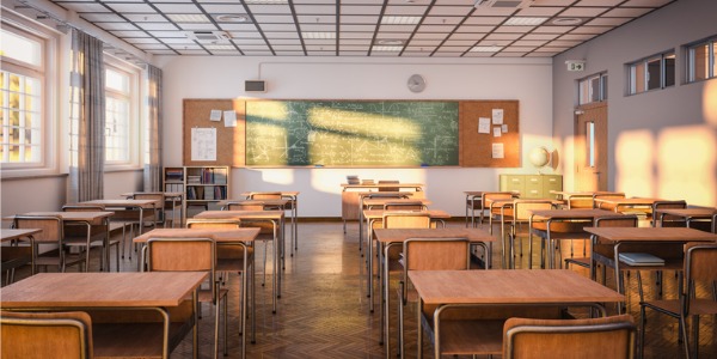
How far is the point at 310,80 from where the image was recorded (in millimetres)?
10977

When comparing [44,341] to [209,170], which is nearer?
[44,341]

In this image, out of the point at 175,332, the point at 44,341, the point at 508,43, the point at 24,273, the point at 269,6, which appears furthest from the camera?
the point at 508,43

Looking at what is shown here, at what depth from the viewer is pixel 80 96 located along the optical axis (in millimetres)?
7562

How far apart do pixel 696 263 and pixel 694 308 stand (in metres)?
0.34

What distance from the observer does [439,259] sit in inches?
125

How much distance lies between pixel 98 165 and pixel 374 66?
17.9 ft

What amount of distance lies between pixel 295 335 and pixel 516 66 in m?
8.88

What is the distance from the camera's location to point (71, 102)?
7.41m

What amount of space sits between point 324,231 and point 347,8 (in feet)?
12.6

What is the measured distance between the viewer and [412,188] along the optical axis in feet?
32.9

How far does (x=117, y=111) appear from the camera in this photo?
32.1 feet

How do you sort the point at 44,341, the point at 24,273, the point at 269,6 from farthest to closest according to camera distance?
1. the point at 269,6
2. the point at 24,273
3. the point at 44,341

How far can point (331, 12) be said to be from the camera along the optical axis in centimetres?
774

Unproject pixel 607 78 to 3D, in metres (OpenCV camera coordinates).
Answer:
(4.07, -1.65, 9.07)

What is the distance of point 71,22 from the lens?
24.6 ft

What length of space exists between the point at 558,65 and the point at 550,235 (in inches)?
267

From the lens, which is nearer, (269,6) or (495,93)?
(269,6)

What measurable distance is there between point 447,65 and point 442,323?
30.2 feet

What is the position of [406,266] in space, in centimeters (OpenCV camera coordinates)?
(28, 49, 316)

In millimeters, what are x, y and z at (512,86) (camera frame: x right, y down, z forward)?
(3109, -1875, 11234)

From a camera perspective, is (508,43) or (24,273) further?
(508,43)

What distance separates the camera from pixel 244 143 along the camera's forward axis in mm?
10984
